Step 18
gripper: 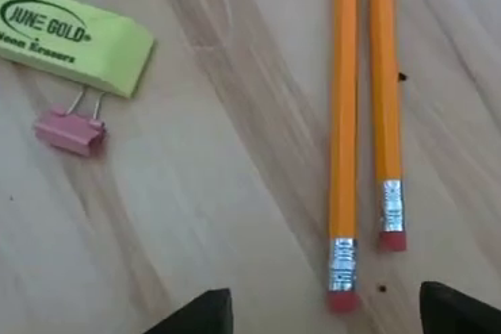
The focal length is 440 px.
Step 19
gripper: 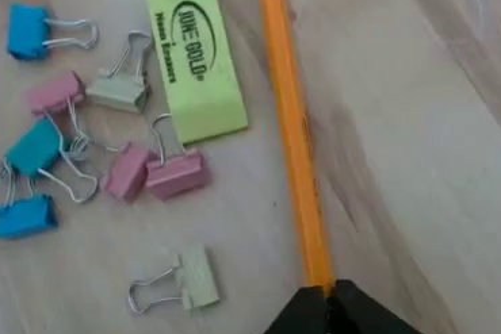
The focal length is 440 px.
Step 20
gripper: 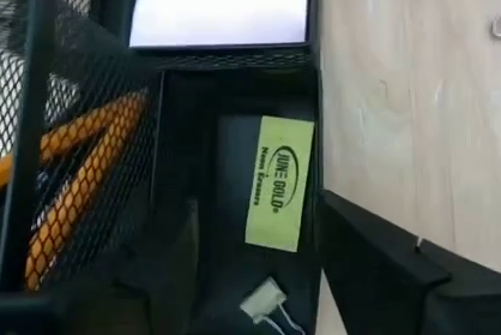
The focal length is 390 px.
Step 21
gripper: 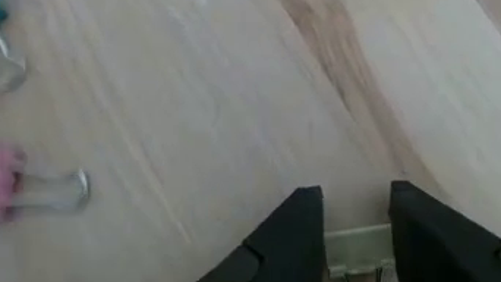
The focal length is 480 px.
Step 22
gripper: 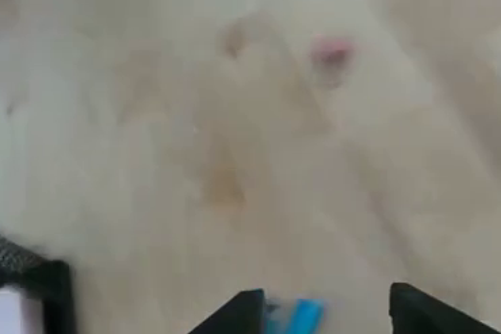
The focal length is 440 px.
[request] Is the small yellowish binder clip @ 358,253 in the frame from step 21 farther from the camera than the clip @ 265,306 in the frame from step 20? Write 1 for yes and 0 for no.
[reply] 0
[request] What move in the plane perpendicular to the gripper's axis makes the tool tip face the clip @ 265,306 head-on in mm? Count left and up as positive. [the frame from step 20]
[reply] [-9, -59]
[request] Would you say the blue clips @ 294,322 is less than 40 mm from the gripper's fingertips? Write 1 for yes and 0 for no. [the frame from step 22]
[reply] 0
